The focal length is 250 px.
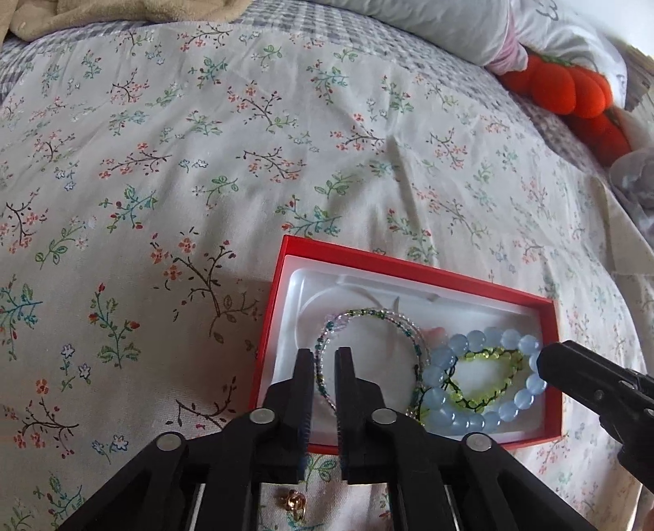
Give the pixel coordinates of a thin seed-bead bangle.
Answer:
[370,315]

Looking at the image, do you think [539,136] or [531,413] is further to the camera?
[539,136]

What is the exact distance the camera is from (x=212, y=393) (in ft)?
0.479

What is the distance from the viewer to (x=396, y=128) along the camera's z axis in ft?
0.999

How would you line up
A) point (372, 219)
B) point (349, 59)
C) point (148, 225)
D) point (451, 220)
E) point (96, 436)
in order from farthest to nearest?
point (349, 59), point (451, 220), point (372, 219), point (148, 225), point (96, 436)

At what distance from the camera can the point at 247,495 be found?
4.8 cm

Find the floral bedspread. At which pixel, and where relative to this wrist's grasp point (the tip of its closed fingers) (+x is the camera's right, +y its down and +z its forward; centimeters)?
(204,143), offset (-10.5, -14.7, 9.5)

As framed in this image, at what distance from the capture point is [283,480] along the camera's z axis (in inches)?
2.44

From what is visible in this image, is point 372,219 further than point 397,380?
Yes

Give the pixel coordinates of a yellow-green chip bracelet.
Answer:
(491, 368)

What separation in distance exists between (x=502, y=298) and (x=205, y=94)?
0.331 meters

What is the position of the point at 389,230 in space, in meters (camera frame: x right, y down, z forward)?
(0.046, -0.034, 0.223)

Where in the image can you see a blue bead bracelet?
(450,360)

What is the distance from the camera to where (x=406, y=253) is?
0.711 ft

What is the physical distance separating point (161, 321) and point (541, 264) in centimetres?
34.2

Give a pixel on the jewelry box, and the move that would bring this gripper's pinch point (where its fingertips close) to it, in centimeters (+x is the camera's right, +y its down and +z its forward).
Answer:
(282,262), offset (-2.0, -4.1, 0.2)

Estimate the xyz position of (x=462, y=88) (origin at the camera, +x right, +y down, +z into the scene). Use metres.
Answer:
(0.195, -0.272, 0.347)

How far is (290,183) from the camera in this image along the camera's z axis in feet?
0.739

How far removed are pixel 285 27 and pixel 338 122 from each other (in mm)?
160

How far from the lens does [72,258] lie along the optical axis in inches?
5.71

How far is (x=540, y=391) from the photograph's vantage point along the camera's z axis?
0.125 meters

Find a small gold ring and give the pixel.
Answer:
[294,500]

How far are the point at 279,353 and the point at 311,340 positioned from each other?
0.018 m
